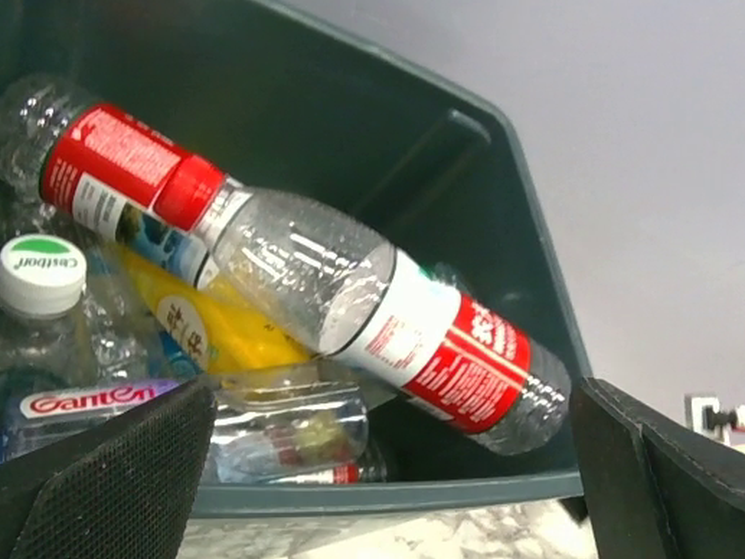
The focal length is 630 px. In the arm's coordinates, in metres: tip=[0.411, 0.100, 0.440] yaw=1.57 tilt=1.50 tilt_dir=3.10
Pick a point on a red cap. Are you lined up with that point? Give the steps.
Red cap: pixel (196, 182)
Spot straight below the gripper: (247, 493)
Offset right in the image ≈ -0.038 m
Offset up in the image ≈ 0.154 m
Image right, in the arm's axes = (cos(yaw), sin(yaw)) = (cos(1.57), sin(1.57)) = (0.001, 1.000)
Image up, in the arm's axes = (-sin(yaw), cos(yaw)) = (-1.000, 0.001)
Move = offset right × image right + offset up × image up = -0.038 × (0.001, 1.000) + 0.154 × (-1.000, 0.001) = (-0.154, -0.038) m
Goal = tip + move = (0.411, 0.100) + (-0.154, -0.038) = (0.257, 0.062) m
Length of the move = √((-0.154)² + (-0.038)²) = 0.159 m
Lined up (within 0.02 m)? 0.159 ≥ 0.02, so no
